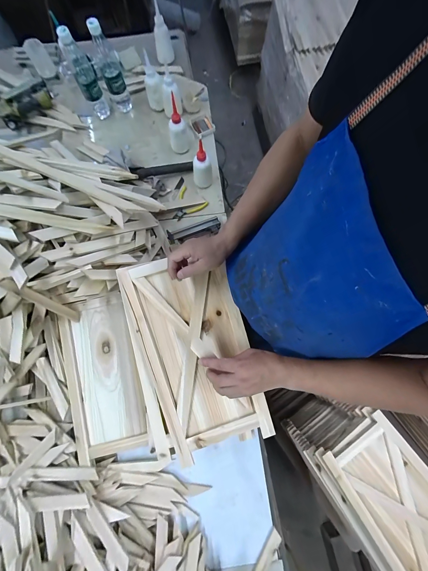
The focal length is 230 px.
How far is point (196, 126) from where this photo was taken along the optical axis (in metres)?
0.892

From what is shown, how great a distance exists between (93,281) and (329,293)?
0.561 meters

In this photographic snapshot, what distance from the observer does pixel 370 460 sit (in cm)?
57.0

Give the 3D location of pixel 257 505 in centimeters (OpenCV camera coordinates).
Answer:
(11.8, 59.1, 56.6)

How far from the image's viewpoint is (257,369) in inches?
16.10

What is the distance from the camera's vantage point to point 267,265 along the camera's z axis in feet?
1.193

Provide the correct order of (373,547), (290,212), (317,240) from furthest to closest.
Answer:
(373,547) > (290,212) > (317,240)

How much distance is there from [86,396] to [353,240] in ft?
2.356

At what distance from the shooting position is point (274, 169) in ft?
1.454

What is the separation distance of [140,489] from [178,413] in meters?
0.288

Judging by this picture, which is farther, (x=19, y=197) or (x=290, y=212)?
(x=19, y=197)

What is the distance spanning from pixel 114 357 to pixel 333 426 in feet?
2.304

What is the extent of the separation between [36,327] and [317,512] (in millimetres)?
1665

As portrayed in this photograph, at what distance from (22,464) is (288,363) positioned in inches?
28.06

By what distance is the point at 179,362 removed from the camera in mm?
511

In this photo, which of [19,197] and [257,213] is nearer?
[257,213]

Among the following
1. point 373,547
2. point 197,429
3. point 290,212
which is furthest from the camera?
point 373,547

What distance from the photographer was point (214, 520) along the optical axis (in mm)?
550

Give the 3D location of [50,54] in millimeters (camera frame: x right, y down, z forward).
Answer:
(-640, -896, 1033)

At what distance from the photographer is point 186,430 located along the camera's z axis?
471mm

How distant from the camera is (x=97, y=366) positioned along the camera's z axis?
2.147 ft

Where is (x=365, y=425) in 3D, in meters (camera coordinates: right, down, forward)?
(0.428, 0.396, 0.608)

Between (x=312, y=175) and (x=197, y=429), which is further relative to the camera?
(x=197, y=429)
